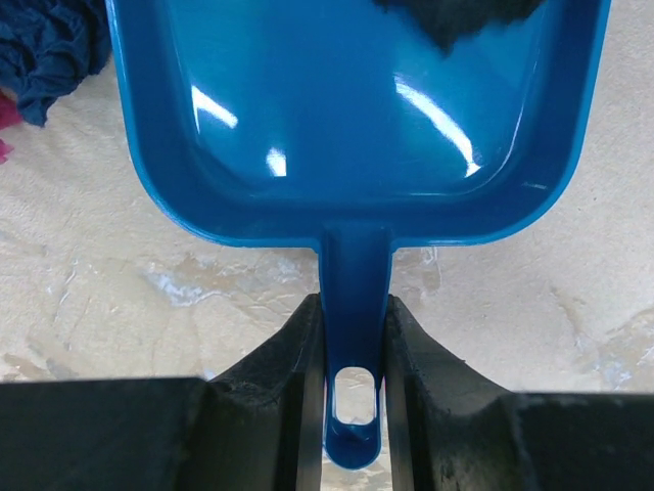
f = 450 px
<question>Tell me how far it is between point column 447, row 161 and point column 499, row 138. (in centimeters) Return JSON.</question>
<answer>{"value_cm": 1.7}</answer>
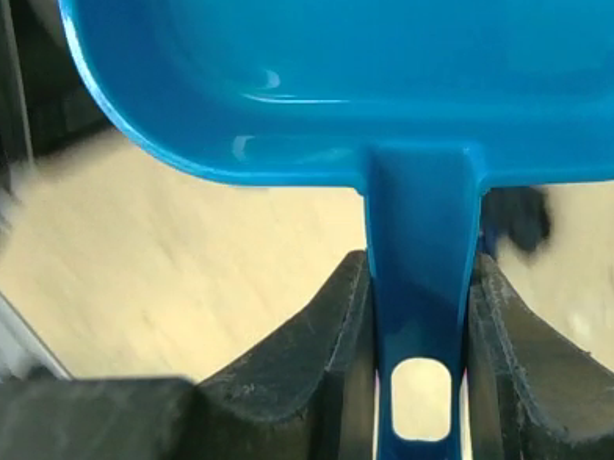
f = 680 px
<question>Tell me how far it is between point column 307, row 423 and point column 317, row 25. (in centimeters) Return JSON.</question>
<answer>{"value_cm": 8.5}</answer>
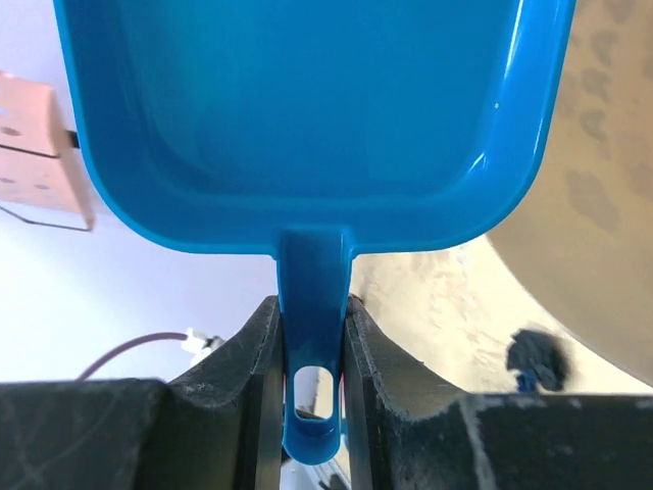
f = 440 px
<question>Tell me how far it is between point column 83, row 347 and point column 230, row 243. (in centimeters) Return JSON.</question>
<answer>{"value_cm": 77.6}</answer>
